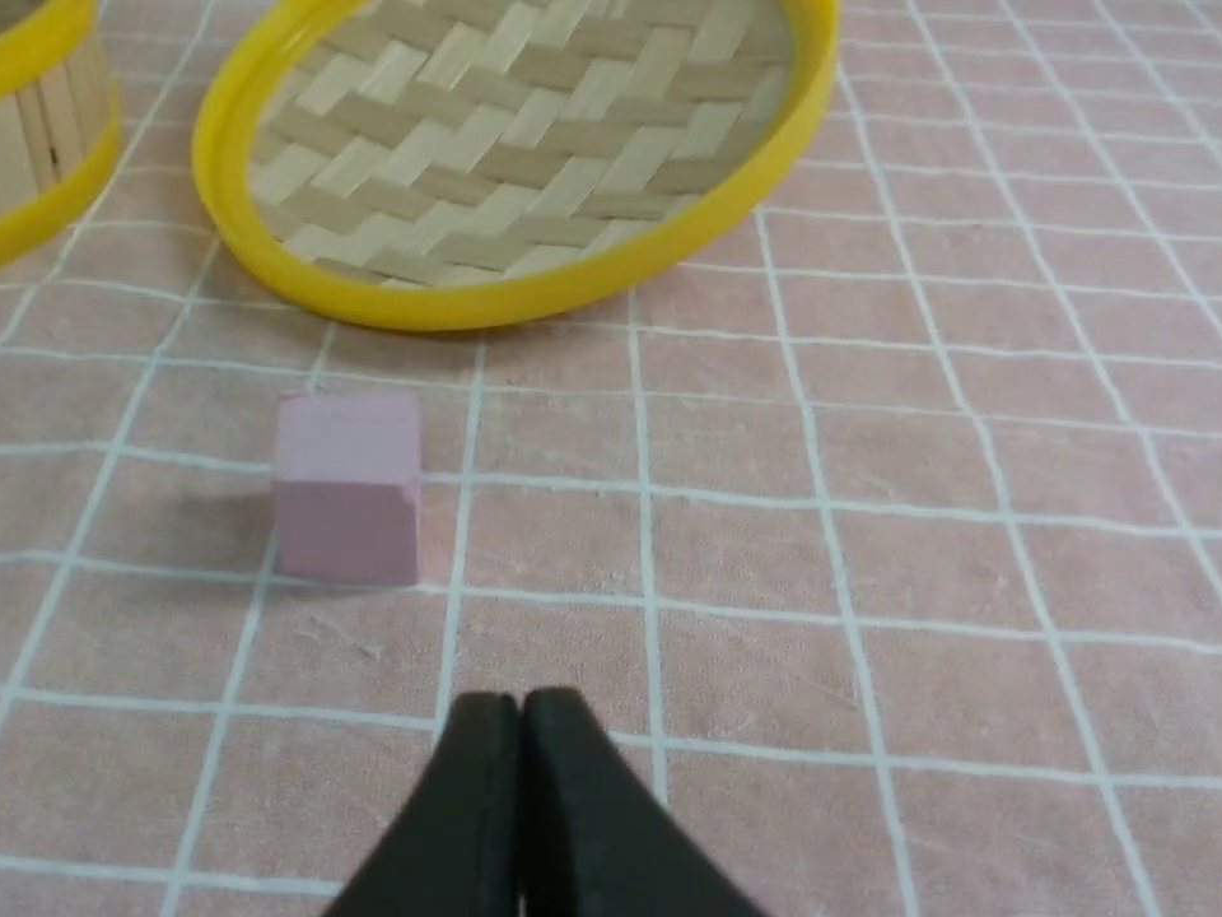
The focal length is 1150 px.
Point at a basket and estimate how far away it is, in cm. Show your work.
Position in the image: (474, 157)
Edge pixels: (195, 165), (789, 165)
Span in pixels = 789 - 195 = 594 px
Actual span ≈ 20.6 cm
Distance = focal length × actual span / span in pixels = 1150 × 20.6 / 594 = 39.9 cm
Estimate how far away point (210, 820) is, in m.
0.25
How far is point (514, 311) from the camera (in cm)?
35.7
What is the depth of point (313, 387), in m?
0.35
